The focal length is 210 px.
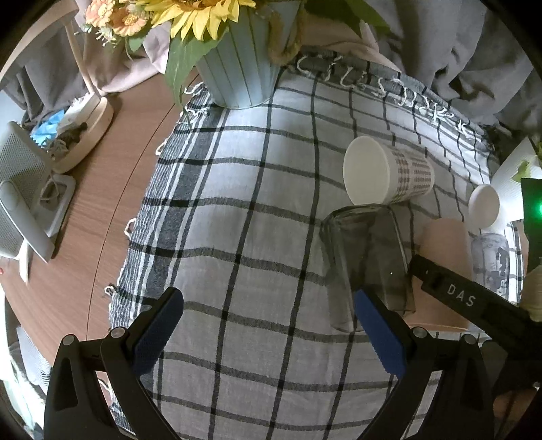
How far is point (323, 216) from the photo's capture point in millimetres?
202

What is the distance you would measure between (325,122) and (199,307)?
0.27 metres

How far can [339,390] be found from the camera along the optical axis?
0.15 metres

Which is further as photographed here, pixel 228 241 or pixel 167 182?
pixel 167 182

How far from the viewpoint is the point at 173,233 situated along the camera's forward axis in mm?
196

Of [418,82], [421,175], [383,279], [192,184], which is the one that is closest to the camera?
[383,279]

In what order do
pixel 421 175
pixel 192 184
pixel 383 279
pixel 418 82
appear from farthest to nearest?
pixel 418 82, pixel 192 184, pixel 421 175, pixel 383 279

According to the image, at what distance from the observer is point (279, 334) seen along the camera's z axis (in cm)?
16.9

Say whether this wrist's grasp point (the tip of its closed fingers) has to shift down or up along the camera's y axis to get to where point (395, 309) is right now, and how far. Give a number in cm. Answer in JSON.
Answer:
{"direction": "down", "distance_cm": 2.4}

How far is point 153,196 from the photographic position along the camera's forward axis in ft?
0.69

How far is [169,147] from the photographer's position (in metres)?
0.23

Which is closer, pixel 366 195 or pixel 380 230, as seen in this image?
pixel 380 230

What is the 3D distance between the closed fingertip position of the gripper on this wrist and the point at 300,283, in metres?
0.06

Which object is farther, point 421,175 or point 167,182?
point 167,182

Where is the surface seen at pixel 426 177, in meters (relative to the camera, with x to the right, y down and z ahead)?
(0.168, -0.056, 0.169)

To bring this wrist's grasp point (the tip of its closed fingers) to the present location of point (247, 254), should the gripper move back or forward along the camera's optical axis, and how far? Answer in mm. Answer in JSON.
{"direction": "forward", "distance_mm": 59}

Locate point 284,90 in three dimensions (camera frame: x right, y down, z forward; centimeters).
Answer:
(2.5, -21.5, 26.8)

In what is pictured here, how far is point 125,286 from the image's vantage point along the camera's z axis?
7.00 inches

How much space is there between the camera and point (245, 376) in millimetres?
155

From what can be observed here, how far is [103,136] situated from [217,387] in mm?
414

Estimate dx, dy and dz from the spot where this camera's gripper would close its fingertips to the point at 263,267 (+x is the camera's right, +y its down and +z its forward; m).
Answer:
(-0.004, -0.001, 0.056)

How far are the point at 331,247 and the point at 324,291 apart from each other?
0.165 ft

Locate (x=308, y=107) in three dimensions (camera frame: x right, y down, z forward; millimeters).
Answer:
(56, -173, 254)

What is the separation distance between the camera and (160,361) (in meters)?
0.15

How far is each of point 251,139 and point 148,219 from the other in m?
0.15

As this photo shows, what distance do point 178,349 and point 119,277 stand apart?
103 mm

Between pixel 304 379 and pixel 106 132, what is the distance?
0.46 m
